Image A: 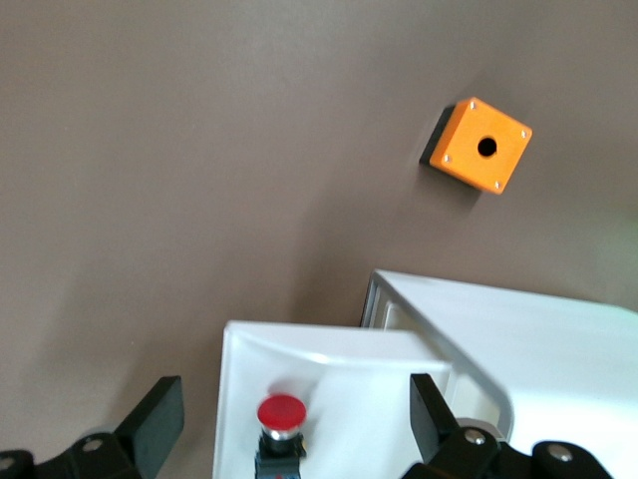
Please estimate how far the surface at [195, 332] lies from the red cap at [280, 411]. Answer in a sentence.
They're about 8.1 inches apart.
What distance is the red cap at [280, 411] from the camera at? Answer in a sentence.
The depth is 11.8 inches.
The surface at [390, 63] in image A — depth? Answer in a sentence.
The depth is 16.7 inches.
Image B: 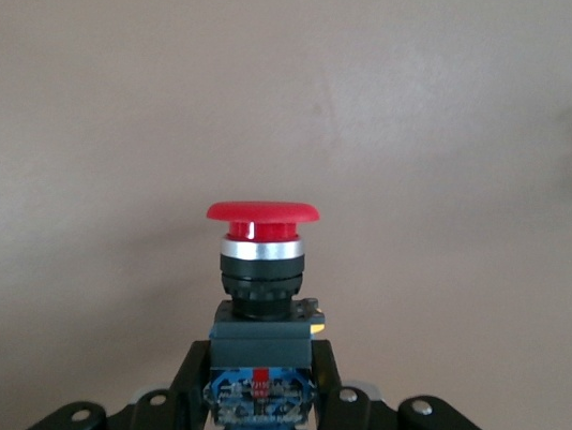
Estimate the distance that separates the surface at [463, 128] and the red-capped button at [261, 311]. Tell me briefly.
Approximately 11.0 inches.
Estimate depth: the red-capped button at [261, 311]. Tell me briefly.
5.5 inches, roughly.
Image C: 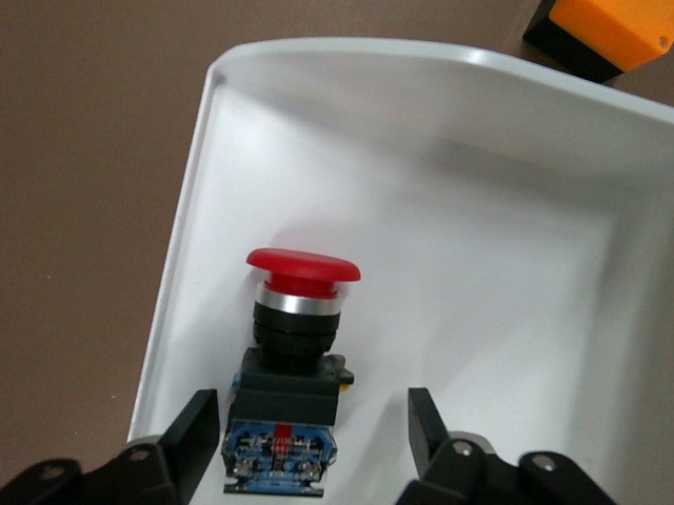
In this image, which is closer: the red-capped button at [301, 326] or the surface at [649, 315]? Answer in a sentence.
It's the red-capped button at [301, 326].
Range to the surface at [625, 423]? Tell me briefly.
Looks like 6.7 inches.
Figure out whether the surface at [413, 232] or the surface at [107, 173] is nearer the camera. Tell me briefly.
The surface at [413, 232].
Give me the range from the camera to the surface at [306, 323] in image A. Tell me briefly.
Roughly 18.9 inches from the viewpoint.
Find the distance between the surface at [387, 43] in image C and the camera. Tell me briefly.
Maybe 4.3 inches.
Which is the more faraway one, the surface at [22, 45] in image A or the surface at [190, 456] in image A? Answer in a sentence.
The surface at [190, 456] in image A is the more distant one.
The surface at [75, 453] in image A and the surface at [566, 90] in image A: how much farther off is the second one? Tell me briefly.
By about 14.0 inches.
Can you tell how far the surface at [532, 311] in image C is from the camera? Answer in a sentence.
I'd say 6.9 inches.
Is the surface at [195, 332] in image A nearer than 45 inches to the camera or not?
yes
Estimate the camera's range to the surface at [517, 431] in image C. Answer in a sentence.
I'd say 7.0 inches.
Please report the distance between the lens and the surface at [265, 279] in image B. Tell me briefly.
5.4 inches or so.
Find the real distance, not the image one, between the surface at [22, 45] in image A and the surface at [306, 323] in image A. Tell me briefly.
About 16.5 inches apart.
